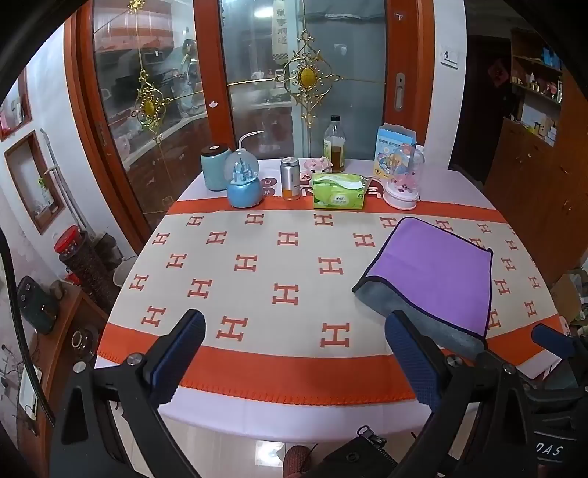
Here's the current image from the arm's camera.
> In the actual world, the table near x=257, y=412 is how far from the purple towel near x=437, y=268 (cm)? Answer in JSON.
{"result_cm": 44.3}
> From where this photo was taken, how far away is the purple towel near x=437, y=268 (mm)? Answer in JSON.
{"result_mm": 420}
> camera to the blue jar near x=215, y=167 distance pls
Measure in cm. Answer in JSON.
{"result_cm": 63.6}
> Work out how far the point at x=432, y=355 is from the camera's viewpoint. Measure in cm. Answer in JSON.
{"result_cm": 7.2}
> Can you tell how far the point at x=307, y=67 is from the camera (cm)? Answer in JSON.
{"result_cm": 61.7}
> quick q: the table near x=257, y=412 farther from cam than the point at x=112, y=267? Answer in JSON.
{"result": false}
